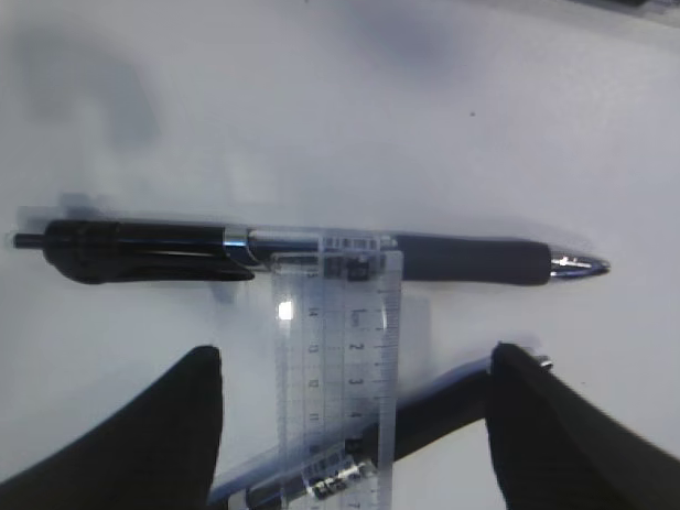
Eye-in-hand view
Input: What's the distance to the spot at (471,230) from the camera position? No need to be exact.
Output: Close to 5 inches.
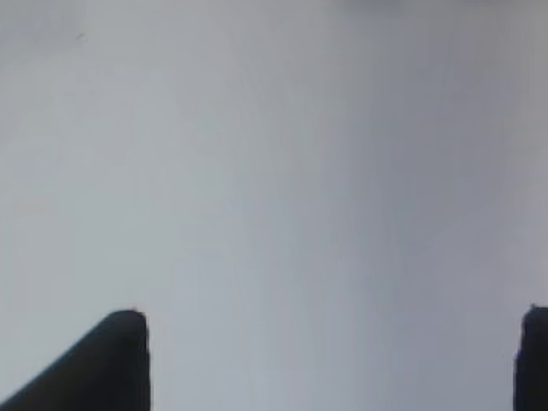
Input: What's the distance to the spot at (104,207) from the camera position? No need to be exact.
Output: Close to 12 inches.
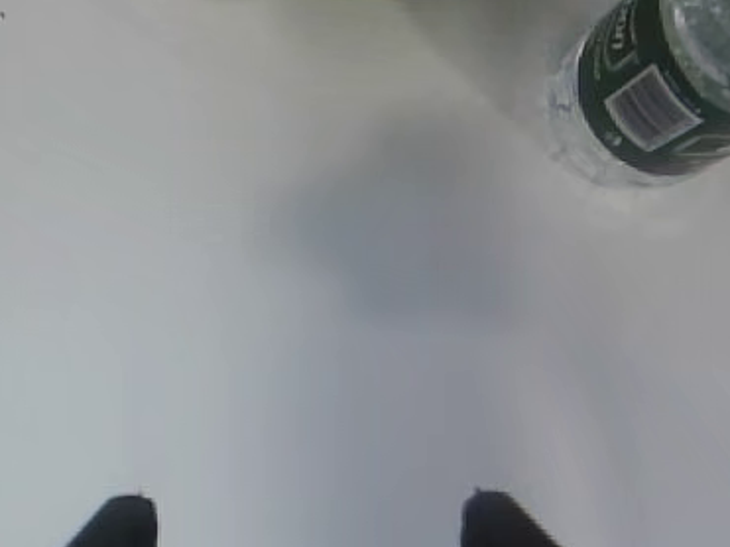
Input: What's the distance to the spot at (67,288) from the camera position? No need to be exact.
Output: Close to 12 inches.
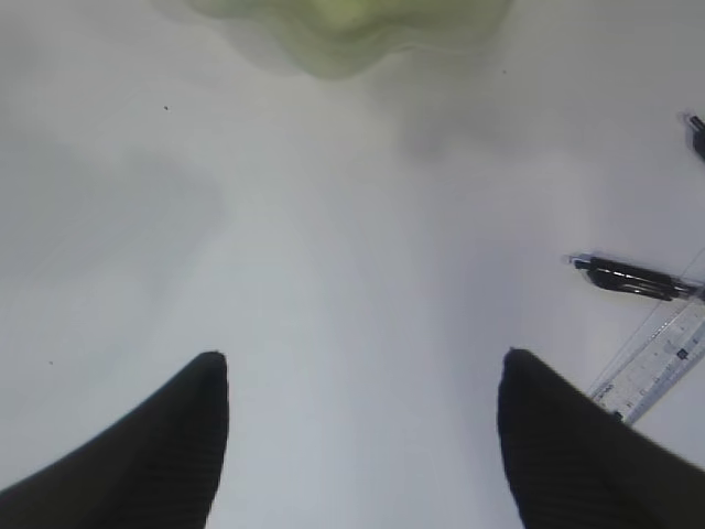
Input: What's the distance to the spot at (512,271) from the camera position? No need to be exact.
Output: Close to 12 inches.
